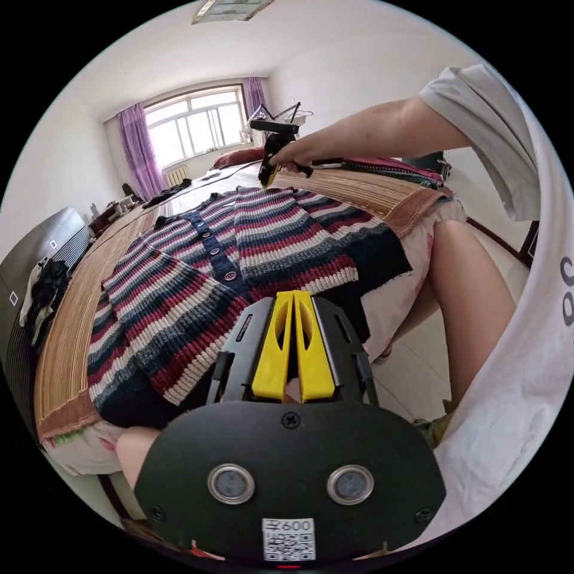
Q: Please determine how far apart pixel column 256, row 249 and pixel column 238, row 219 are.
a. 0.191 m b. 0.135 m
A: a. 0.191 m
Q: Find the depth of pixel column 232, row 166.
a. 1.487 m b. 3.410 m c. 2.252 m d. 5.164 m
A: a. 1.487 m
Q: Of pixel column 256, row 249 and pixel column 238, row 219, is the latter farther from the camera?
a. No b. Yes
A: b. Yes
Q: From this vantage point, how far off is pixel column 371, row 260?
a. 0.144 m b. 0.292 m c. 0.071 m d. 0.035 m
A: b. 0.292 m
Q: What is the depth value of pixel column 386, row 168?
a. 1.205 m b. 0.667 m
A: b. 0.667 m
Q: What's the range from the camera to pixel column 233, row 214?
a. 0.977 m b. 0.540 m c. 0.299 m d. 1.767 m
A: b. 0.540 m
Q: depth from camera for pixel column 211, row 369
a. 0.085 m b. 0.387 m c. 0.182 m d. 0.823 m
A: c. 0.182 m
